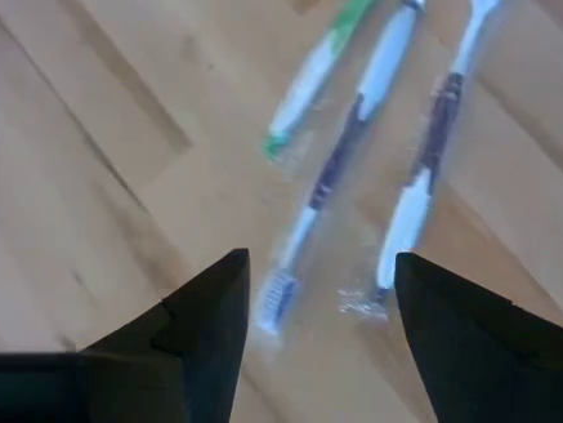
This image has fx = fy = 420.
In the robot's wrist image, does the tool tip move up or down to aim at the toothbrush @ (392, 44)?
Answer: Up.
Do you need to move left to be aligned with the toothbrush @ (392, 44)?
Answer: No.
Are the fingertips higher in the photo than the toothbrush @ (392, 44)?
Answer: No.
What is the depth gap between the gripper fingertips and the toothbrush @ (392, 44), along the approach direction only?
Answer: Roughly 13 centimeters.
